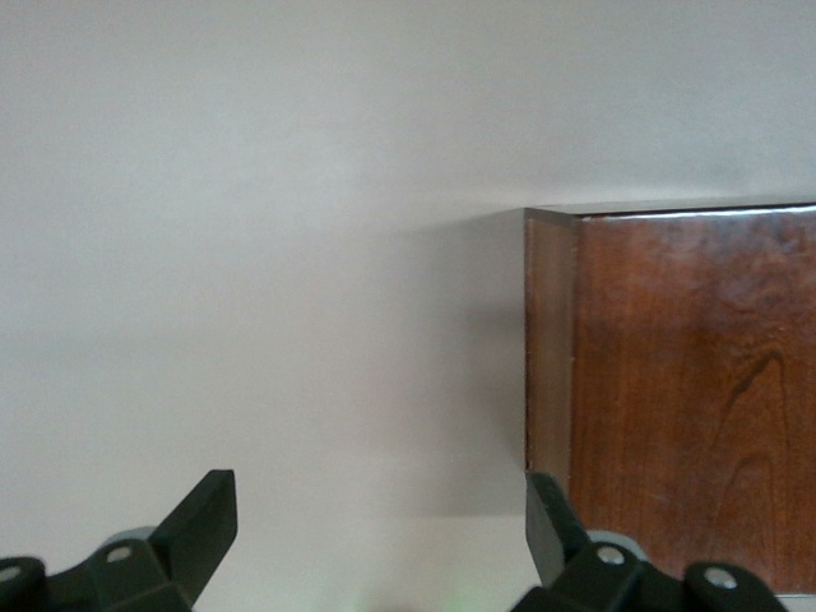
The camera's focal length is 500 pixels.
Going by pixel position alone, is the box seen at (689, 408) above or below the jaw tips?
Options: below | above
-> above
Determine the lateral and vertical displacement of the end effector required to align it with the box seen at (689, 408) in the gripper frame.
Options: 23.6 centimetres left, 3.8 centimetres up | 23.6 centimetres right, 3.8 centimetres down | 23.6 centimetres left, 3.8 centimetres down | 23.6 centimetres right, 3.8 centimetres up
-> 23.6 centimetres right, 3.8 centimetres down
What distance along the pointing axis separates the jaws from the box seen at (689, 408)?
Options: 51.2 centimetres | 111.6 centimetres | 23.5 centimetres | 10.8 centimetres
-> 23.5 centimetres
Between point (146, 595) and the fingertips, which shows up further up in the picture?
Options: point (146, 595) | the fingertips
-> the fingertips
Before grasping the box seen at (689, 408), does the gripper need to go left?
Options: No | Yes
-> No
